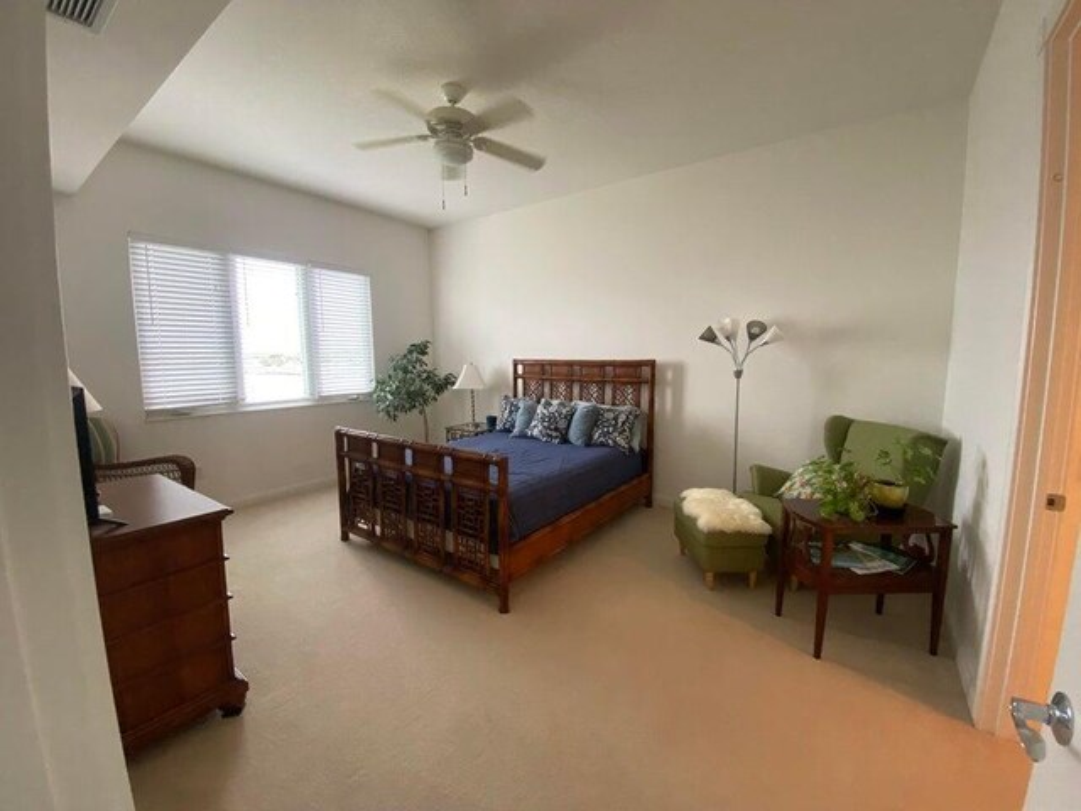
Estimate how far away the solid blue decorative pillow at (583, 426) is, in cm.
393.8
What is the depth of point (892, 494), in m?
2.182
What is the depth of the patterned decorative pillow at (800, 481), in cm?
277.3
